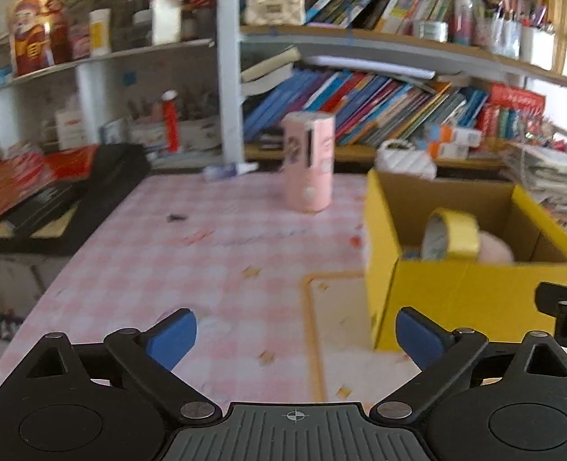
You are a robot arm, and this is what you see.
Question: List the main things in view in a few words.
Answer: Table, yellow box, books, shelves, pink cylinder, gripper

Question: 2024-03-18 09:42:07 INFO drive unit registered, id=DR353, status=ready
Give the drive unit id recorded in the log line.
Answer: The drive unit id is DR353.

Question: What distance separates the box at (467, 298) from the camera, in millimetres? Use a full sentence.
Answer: The scene depth at the box at (467, 298) is 267 millimeters.

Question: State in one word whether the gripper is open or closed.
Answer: Open

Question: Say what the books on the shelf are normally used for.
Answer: Books are normally used for reading.

